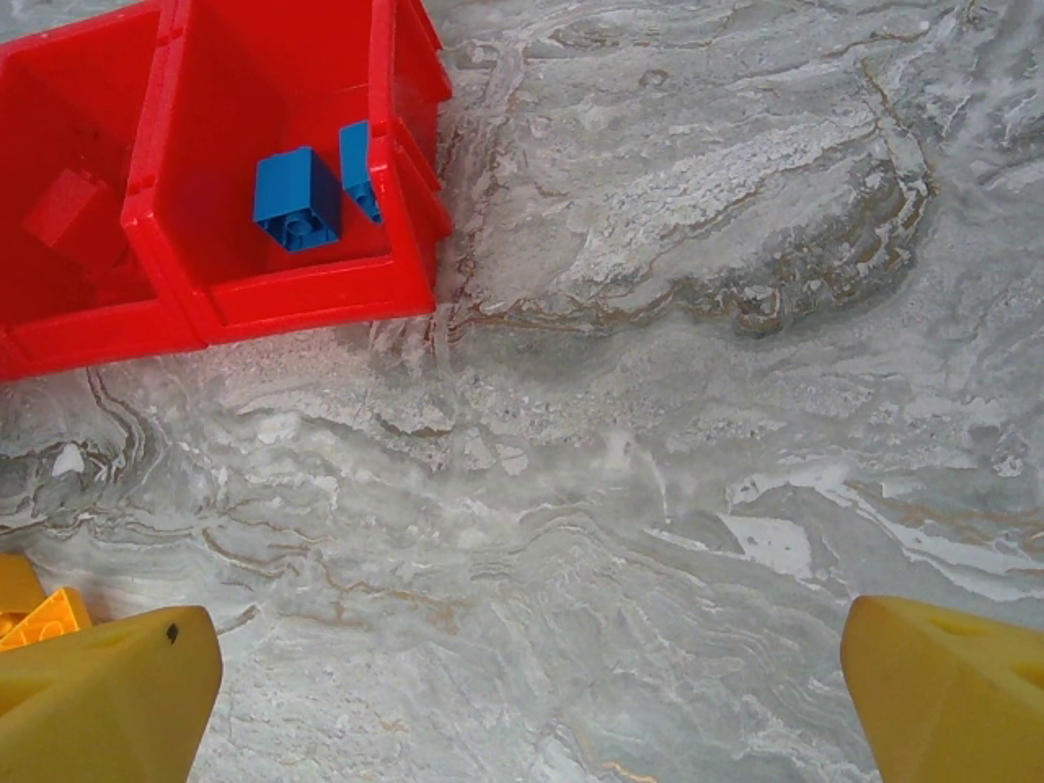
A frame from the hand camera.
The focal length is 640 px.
Would a line sliding down from the top of the photo reach the orange lego at (x=59, y=615) before the small blue lego at (x=299, y=191)?
[A] no
[B] yes
-> [A] no
A card covers exactly one half of the image, right or left. Which half must it be if the small blue lego at (x=299, y=191) is hidden?
[A] right
[B] left
-> [B] left
In this frame rotated by 180 degrees, is the orange lego at (x=59, y=615) to the right or left of the small blue lego at (x=299, y=191)?
[A] left
[B] right
-> [B] right
